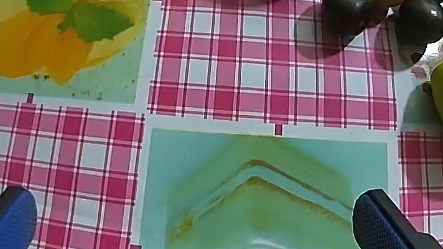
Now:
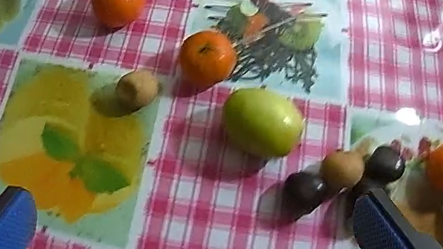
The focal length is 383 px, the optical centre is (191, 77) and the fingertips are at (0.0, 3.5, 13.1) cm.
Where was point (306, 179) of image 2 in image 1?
out of view
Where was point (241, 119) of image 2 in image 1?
out of view
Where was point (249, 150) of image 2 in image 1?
out of view
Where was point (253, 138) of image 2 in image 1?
out of view
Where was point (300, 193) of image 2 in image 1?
[343, 6]
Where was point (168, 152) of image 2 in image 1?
out of view
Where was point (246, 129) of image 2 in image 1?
out of view
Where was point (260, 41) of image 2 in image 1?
out of view
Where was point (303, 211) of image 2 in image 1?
[350, 32]
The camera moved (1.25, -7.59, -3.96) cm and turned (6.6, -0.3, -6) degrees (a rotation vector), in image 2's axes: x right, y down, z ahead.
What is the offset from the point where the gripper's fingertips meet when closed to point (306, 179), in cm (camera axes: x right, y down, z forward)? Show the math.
In image 1: out of view, so can't triangulate
Estimated depth ≈ 21.8 cm
Right of the camera ≈ 7.0 cm
Down from the camera ≈ 6.1 cm
Offset = (right, down, depth) − fingertips = (7.0, 6.1, 21.8) − (0.0, 3.5, 13.1) = (7.0, 2.6, 8.7) cm
Between the fingers? no
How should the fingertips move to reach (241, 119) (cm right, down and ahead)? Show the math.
In image 1: out of view, so can't triangulate
Estimated depth ≈ 22.1 cm
Right of the camera = (x − centre x) × depth ÷ focal length = (241 − 191) × 22.1 ÷ 383 = 2.9 cm
Down from the camera = (y − centre y) × depth ÷ focal length = (119 − 77) × 22.1 ÷ 383 = 2.4 cm
Offset = (right, down, depth) − fingertips = (2.9, 2.4, 22.1) − (0.0, 3.5, 13.1) = (2.9, -1.1, 9.0) cm
Between the fingers? no
